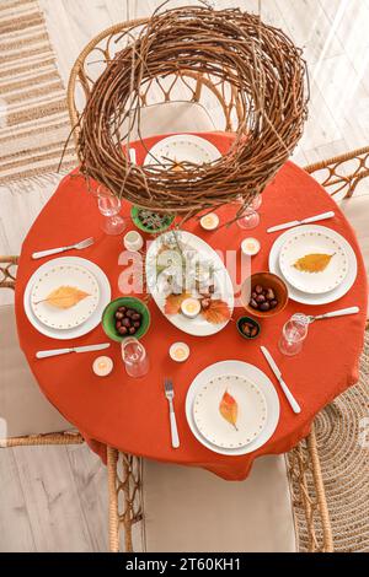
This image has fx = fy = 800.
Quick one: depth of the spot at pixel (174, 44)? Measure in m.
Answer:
Roughly 1.95m.
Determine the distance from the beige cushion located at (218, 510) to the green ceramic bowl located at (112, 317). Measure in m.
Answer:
I get 0.65m.
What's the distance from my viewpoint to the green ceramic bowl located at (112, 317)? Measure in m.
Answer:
2.29m, roughly.
